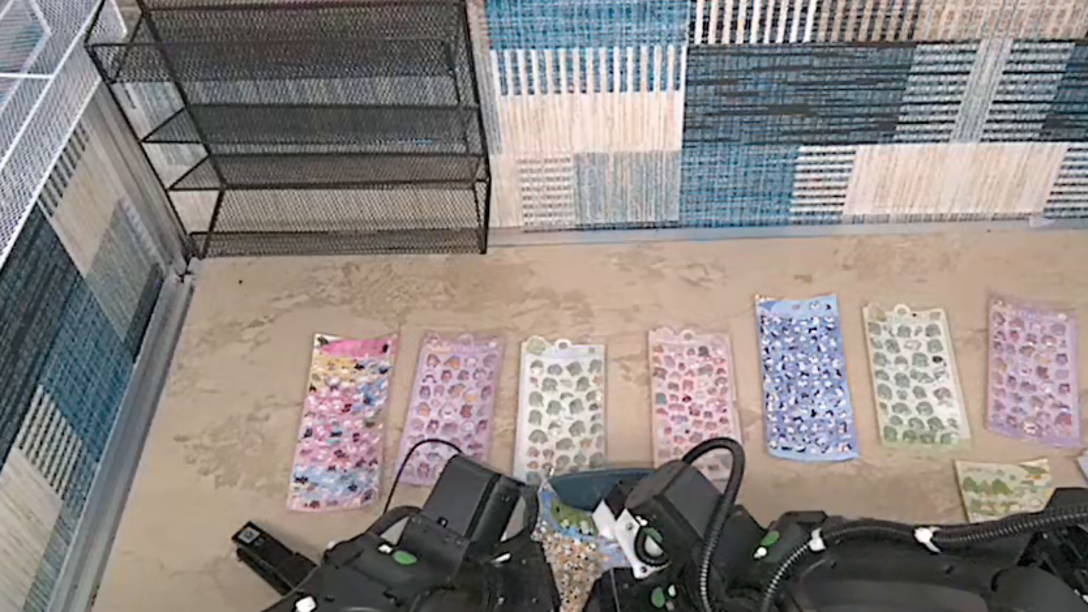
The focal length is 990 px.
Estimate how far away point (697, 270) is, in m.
1.196
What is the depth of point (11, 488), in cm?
92.9
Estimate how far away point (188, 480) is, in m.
1.027
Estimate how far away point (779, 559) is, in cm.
67.7
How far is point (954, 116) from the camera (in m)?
1.158
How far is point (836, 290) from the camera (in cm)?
116.3
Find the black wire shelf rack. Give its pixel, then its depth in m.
(274, 106), 1.121 m
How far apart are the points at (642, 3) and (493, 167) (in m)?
0.267
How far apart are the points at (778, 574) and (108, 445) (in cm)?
80.8
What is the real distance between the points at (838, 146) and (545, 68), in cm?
36.1
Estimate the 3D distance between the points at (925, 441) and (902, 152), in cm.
36.3
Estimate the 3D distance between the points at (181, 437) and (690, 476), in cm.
60.3
